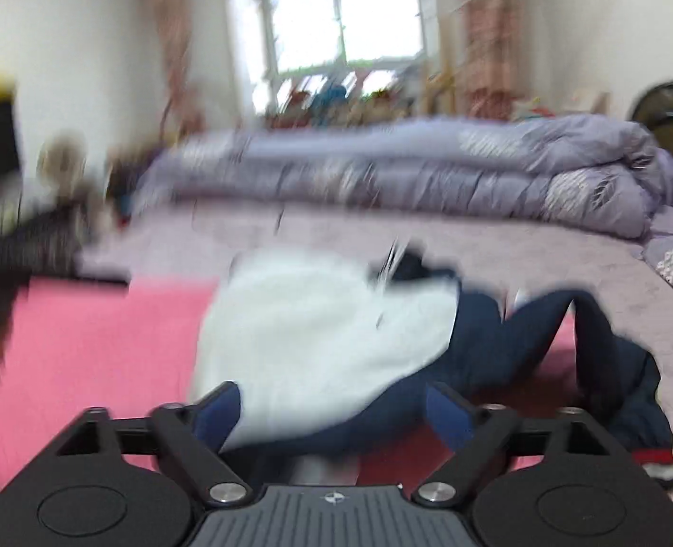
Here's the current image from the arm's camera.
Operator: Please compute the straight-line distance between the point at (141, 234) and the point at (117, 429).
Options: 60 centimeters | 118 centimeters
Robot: 118 centimeters
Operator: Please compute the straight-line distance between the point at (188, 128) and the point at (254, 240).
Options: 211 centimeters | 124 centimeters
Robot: 211 centimeters
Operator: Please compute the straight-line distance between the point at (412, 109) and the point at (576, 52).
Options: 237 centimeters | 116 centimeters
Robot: 116 centimeters
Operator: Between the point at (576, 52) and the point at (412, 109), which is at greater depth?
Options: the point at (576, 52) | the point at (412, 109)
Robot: the point at (412, 109)
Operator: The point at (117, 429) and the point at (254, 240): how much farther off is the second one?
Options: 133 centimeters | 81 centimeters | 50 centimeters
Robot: 81 centimeters
